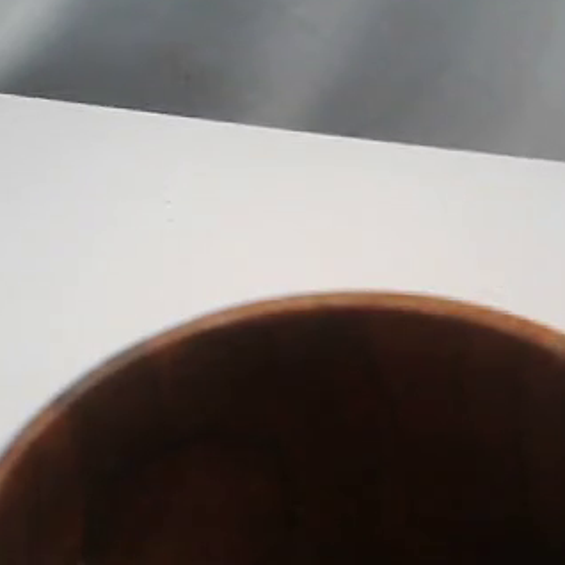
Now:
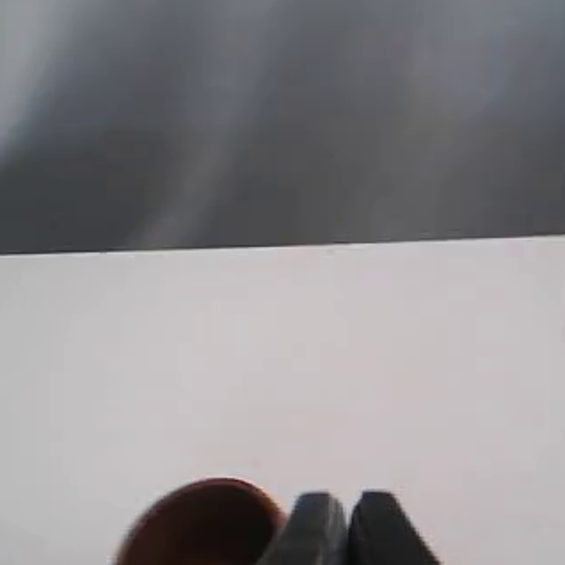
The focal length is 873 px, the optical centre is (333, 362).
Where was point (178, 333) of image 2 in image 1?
[190, 193]
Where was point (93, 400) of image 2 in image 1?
[25, 234]
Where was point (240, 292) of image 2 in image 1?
[300, 172]
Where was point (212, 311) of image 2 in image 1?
[250, 183]
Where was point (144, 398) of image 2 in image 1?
[103, 247]
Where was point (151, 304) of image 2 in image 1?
[166, 160]
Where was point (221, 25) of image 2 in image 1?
out of view
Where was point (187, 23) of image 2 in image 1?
out of view
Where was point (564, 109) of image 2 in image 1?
out of view
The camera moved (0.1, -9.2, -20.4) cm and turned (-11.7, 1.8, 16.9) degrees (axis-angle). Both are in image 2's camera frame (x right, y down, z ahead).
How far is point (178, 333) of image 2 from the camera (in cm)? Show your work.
Same point in image 1: (190, 193)
Lens distortion: small
With the camera's turn undone = (190, 193) rotated by (11.7, -1.8, -16.9) degrees = (80, 56)
Parallax in y = 56 - 333 = -277 px
Pixels from centre = 56 - 362 = -306 px
Depth = (focal length · move down - pixels from centre · move ahead) / parallax = (873 · (-9.2) - (-306) · (-20.4)) / (-277) = (-8031.6 - 6242.4) / (-277) = -14274 / (-277) = 51.5 cm
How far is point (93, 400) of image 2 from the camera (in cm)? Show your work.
Same point in image 1: (25, 234)
Lens distortion: small
With the camera's turn undone = (25, 234) rotated by (11.7, -1.8, -16.9) degrees = (-72, 151)
Parallax in y = 151 - 400 = -249 px
Pixels from centre = 151 - 362 = -211 px
Depth = (focal length · move down - pixels from centre · move ahead) / parallax = (873 · (-9.2) - (-211) · (-20.4)) / (-249) = (-8031.6 - 4304.4) / (-249) = -12336 / (-249) = 49.5 cm
